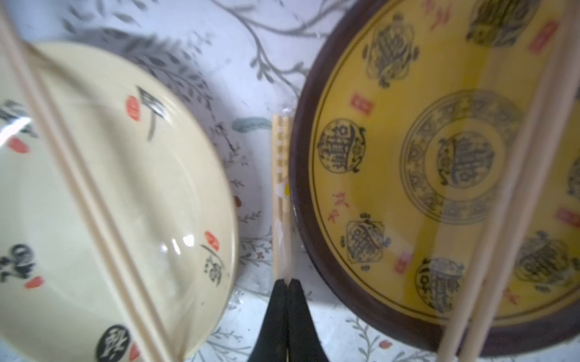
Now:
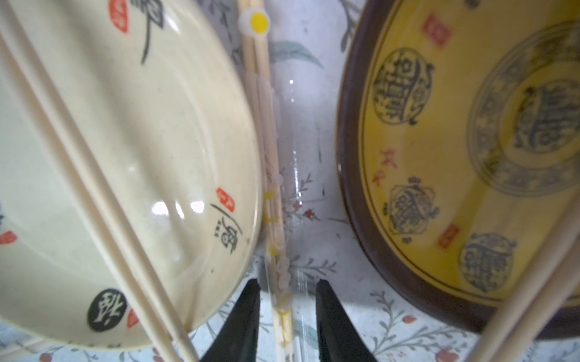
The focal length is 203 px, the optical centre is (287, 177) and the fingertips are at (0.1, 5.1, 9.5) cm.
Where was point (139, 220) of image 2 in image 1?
[142, 262]
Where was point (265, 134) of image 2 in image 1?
[240, 186]
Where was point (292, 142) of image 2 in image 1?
[263, 190]
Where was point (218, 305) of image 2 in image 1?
[206, 335]
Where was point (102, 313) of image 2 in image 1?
[108, 348]
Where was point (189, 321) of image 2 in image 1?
[182, 351]
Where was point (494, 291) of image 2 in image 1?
[450, 311]
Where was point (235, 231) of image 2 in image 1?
[220, 267]
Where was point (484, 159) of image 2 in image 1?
[419, 195]
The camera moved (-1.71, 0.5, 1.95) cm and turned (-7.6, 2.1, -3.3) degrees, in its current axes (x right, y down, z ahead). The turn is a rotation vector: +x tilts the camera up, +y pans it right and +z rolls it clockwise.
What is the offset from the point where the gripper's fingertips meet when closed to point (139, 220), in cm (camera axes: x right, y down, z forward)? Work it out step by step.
Same point in image 1: (142, 262)
Lens distortion: small
Corrected for the turn = (142, 262) rotated by (7.6, -2.1, 3.3) degrees = (133, 225)
Disparity in x = 133 - 139 = -6 px, too small to triangulate
Depth by eye ≈ 9.0 cm
Right of the camera = (x - centre x) · depth / focal length = (139 - 287) · 9.0 / 203 = -6.6 cm
Down from the camera = (y - centre y) · depth / focal length = (220 - 177) · 9.0 / 203 = 1.9 cm
From the fingertips = (right, down, depth) - fingertips = (-6.6, 1.9, 9.0) - (0.1, 5.1, 9.5) = (-6.7, -3.2, -0.5) cm
Between the fingers? no
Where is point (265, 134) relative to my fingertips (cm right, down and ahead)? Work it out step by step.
Same point in image 1: (240, 186)
Lens distortion: small
Corrected for the turn = (240, 186) rotated by (7.6, -2.1, 3.3) degrees = (232, 156)
Disparity in x = 232 - 265 = -33 px
Pixels from centre = 232 - 287 = -55 px
Depth = (focal length · move right - pixels from centre · move ahead) / disparity = (203 · (-1.71) - (-55) · 1.95) / (-33) = (-347.13 - (-107.25)) / (-33) = -239.88 / (-33) = 7.3 cm
Right of the camera = (x - centre x) · depth / focal length = (265 - 287) · 7.3 / 203 = -0.8 cm
Down from the camera = (y - centre y) · depth / focal length = (134 - 177) · 7.3 / 203 = -1.5 cm
From the fingertips = (right, down, depth) - fingertips = (-0.8, -1.5, 7.3) - (0.1, 5.1, 9.5) = (-0.9, -6.6, -2.2) cm
Between the fingers? no
